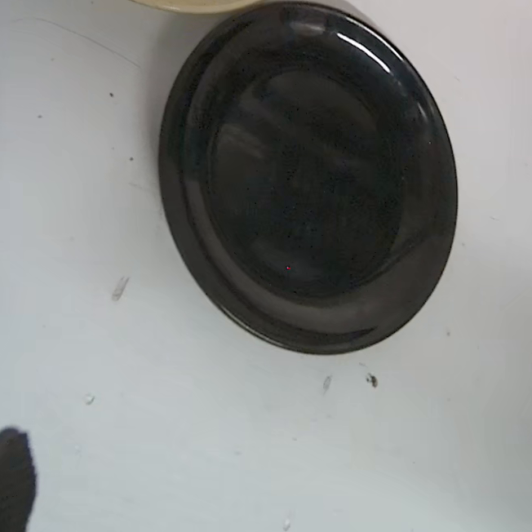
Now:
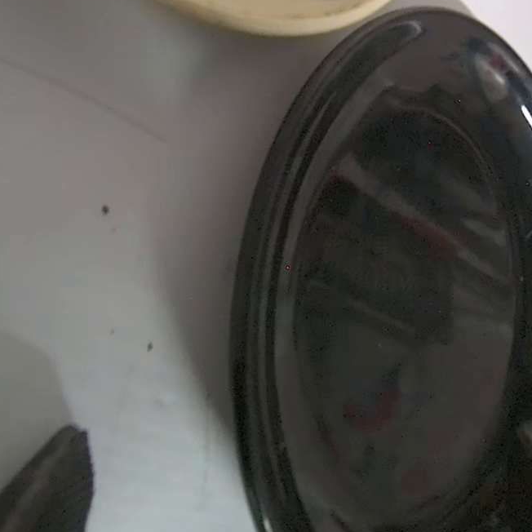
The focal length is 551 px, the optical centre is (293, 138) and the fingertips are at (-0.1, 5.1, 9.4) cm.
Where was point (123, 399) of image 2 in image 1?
[117, 178]
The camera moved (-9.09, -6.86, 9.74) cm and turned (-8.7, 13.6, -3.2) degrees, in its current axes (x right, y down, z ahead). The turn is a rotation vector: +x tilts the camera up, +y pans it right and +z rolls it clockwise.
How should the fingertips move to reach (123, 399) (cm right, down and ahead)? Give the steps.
Same point in image 1: (117, 178)
Lens distortion: small
With the camera's turn undone = (117, 178) rotated by (8.7, -13.6, 3.2) degrees = (-43, 79)
Parallax in y = 79 - 399 = -320 px
Pixels from centre = 79 - 138 = -59 px
Depth = (focal length * move down - pixels from centre * move ahead) / parallax = (551 * (-6.86) - (-59) * 9.74) / (-320) = (-3779.86 - (-574.66)) / (-320) = -3205.2 / (-320) = 10.0 cm
Right of the camera ~ -3.1 cm
Down from the camera ~ 4.4 cm
From the fingertips = (right, down, depth) - fingertips = (-3.1, 4.4, 10.0) - (-0.1, 5.1, 9.4) = (-3.0, -0.7, 0.6) cm
Between the fingers? maybe
